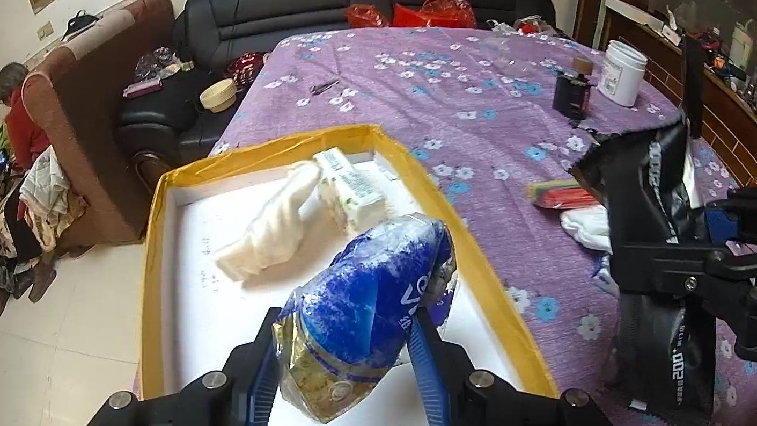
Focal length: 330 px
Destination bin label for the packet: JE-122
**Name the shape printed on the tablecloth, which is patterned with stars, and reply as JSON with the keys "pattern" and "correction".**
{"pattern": "flowers", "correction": "The tablecloth is patterned with flowers, not stars."}

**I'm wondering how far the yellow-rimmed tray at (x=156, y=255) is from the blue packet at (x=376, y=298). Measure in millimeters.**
206

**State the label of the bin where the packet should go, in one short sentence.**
The packet should go in the bin labelled JE-122.

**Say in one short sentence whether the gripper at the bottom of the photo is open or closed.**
It is partly open, with its jaws apart around a packet.

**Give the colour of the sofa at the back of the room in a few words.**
Black.

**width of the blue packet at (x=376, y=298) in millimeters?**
39

